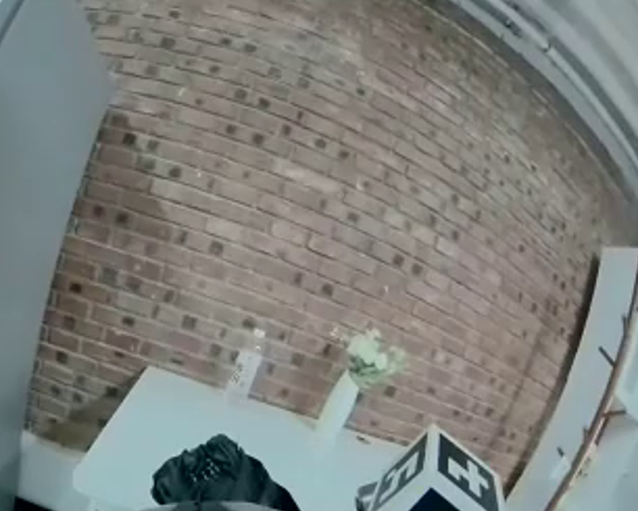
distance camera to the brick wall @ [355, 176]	42.2 inches.
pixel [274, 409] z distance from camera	35.2 inches.
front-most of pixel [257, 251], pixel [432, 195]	Pixel [257, 251].
